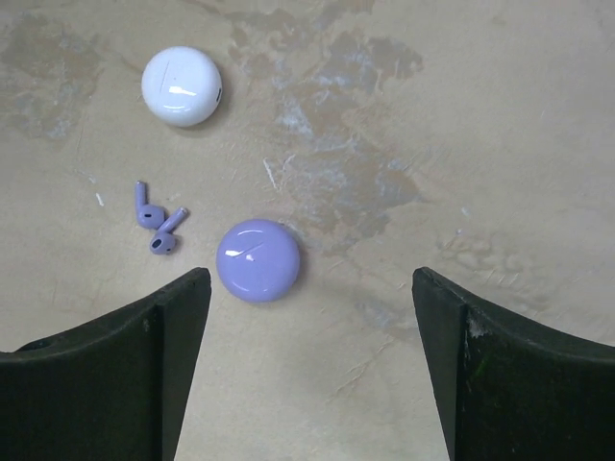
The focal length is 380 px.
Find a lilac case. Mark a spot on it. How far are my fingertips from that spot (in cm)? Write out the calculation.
Where the fingertips would meet: pixel (310, 275), depth: about 15.0 cm
Lilac case: pixel (258, 259), depth: about 21.9 cm
Forward = object depth - fingertip depth = 21.9 - 15.0 = 6.9 cm
Right of the fingertips: about -3.1 cm
Down from the fingertips: about -0.2 cm
Straight-line distance = sqrt(forward^2 + right^2 + down^2) = sqrt(6.9^2 + (-3.1)^2 + (-0.2)^2) = 7.6 cm
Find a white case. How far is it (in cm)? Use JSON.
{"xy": [182, 85], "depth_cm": 22.7}
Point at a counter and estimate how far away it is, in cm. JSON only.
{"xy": [500, 115], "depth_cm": 23.5}
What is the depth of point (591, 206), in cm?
22.8
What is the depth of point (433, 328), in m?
0.124
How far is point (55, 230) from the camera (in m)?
0.247
